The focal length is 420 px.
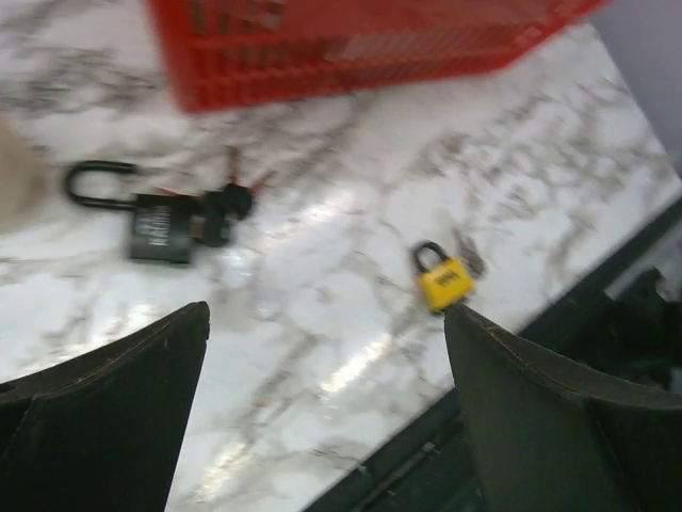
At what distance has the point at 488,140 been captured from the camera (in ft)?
1.563

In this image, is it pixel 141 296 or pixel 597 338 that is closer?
pixel 141 296

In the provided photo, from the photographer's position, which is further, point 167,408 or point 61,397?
point 167,408

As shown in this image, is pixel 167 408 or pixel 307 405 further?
pixel 307 405

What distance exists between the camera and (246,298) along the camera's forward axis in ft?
1.163

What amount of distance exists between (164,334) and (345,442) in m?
0.286

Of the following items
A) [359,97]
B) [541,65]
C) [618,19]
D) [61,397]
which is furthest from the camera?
[618,19]

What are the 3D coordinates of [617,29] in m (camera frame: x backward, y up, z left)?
(-0.588, 0.330, -0.390)

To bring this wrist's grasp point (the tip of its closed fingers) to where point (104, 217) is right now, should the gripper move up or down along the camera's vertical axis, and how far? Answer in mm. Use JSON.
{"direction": "up", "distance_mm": 54}

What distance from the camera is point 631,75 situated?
1.953 ft

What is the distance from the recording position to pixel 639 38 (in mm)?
574

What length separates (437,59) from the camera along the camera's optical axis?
0.397 m

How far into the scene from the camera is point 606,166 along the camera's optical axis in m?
0.535

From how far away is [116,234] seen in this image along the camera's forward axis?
12.97 inches

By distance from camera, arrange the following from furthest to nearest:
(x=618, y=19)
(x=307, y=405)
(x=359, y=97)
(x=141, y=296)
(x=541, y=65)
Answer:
(x=618, y=19) → (x=541, y=65) → (x=359, y=97) → (x=307, y=405) → (x=141, y=296)

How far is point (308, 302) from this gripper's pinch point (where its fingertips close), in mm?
225

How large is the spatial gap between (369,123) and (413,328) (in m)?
0.211

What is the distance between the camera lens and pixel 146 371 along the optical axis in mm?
103

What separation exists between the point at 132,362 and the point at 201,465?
0.268m

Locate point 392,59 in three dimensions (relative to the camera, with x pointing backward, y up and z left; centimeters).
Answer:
(-36.8, 17.9, -4.3)

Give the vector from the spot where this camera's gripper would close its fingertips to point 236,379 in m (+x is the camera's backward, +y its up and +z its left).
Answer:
(-0.191, -0.078, 0.082)

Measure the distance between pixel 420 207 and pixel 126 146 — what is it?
0.276 m

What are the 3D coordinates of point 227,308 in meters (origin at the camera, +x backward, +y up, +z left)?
(-0.348, -0.040, 0.097)

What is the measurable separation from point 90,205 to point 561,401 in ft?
1.135

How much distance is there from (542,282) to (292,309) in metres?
0.286

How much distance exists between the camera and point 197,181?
0.358 meters

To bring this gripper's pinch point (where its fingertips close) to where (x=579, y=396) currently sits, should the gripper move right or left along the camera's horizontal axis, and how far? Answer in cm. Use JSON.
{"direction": "right", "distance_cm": 4.6}
